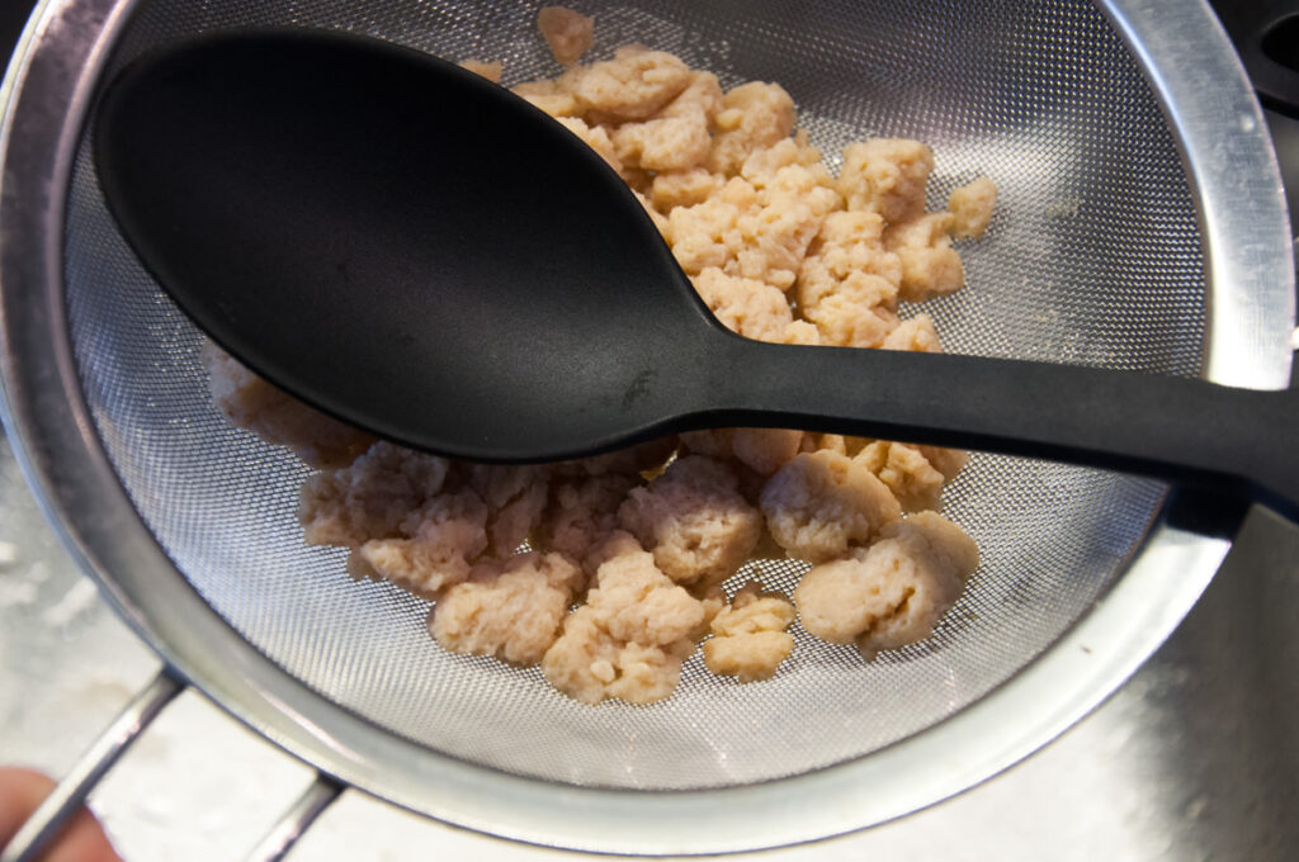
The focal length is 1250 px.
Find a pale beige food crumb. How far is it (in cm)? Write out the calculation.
Position in the image: (888, 586)
Edges: (804, 628), (973, 543)
Size in pixels = sqrt((973 - 804)^2 + (628 - 543)^2) = 189 px
Actual size: about 3.0 cm
Depth = focal length * actual size / size in pixels = 1250 * 3.0 / 189 = 19.8 cm
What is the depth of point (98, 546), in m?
0.19
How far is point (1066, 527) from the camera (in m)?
0.21
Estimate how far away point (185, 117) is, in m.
0.20
